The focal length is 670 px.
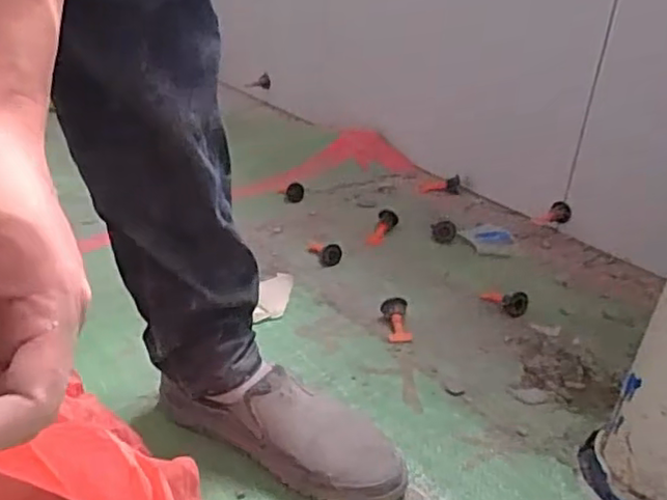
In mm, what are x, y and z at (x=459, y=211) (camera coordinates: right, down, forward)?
(197, -55, 1131)

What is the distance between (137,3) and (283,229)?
592 millimetres

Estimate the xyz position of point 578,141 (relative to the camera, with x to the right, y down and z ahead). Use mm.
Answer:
(329, -139, 990)

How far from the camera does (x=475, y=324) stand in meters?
0.854

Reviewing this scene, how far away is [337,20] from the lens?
4.657 feet

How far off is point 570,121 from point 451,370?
436 mm

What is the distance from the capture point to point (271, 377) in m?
0.613

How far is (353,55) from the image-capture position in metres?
1.408

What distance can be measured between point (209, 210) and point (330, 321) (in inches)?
13.53

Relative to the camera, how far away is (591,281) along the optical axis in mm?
948

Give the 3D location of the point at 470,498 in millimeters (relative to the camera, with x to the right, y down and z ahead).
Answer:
(125, 231, 604)

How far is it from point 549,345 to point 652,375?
0.876 ft

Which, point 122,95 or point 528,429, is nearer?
point 122,95

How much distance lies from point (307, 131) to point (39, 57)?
46.37 inches

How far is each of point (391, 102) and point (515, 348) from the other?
67.1cm

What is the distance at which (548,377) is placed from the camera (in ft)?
2.504

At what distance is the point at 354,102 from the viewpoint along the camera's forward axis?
1.407 m

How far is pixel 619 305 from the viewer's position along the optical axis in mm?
909

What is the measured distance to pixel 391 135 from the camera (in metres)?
1.327
